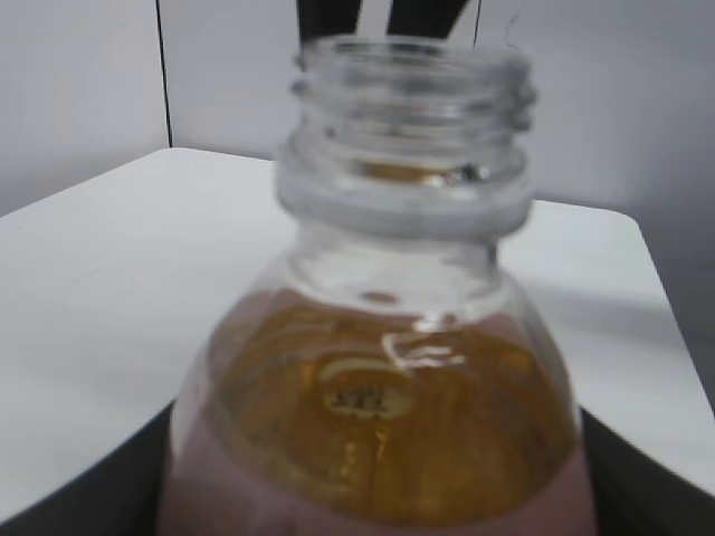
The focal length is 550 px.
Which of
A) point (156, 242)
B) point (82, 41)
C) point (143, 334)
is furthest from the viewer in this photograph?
point (82, 41)

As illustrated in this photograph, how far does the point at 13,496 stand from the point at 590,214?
20.21 inches

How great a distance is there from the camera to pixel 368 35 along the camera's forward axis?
0.562 meters

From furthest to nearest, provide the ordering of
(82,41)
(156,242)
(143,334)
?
1. (82,41)
2. (156,242)
3. (143,334)

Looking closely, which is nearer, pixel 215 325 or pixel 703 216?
pixel 215 325

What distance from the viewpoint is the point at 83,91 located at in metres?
0.568

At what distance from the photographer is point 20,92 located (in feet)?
1.679

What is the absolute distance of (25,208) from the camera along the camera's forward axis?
1.610 feet

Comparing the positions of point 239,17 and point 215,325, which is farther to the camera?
point 239,17

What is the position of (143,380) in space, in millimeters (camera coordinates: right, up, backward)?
(-121, -74, -312)

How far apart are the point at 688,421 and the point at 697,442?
16 millimetres

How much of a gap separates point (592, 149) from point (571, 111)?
0.145 feet

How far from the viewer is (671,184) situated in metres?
0.543

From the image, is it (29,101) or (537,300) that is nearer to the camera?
(537,300)

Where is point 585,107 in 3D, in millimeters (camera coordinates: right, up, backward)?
(222, 138, -537)

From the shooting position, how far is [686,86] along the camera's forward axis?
0.505m

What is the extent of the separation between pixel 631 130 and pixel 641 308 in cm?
21.0

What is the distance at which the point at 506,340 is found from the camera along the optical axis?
358 millimetres

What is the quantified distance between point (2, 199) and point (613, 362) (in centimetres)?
54.0

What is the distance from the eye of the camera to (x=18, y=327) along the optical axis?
0.345m

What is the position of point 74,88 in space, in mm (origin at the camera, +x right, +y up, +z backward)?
(-285, 162, -558)

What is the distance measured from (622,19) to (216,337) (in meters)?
0.446

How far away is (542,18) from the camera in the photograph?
517 mm
